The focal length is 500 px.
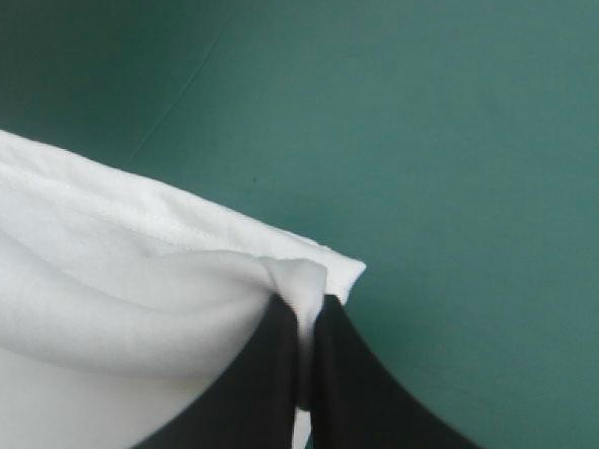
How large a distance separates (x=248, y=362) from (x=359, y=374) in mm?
19

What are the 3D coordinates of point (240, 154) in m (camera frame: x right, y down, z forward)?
(-0.022, -0.026, 0.188)

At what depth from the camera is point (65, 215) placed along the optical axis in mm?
169

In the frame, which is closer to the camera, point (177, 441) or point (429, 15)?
point (177, 441)

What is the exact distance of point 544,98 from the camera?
193 millimetres

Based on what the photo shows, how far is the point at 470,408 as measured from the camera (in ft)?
0.60

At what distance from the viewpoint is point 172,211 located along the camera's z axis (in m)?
0.17

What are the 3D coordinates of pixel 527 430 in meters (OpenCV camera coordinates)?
(0.081, 0.073, 0.184)

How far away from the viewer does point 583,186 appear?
19.1cm

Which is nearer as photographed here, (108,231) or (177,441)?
(177,441)

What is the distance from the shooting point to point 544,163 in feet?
0.63

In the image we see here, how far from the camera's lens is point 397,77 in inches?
7.54

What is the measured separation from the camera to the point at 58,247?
0.548ft

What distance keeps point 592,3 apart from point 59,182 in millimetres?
212

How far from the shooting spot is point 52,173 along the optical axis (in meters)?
0.17

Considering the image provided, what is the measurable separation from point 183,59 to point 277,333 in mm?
131

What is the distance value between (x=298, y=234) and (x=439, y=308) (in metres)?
0.06

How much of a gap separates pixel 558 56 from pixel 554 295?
0.302ft

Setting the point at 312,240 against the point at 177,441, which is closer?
the point at 177,441

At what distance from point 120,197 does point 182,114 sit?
0.04m

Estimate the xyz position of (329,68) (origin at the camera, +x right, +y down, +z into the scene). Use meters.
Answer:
(0.012, -0.060, 0.191)
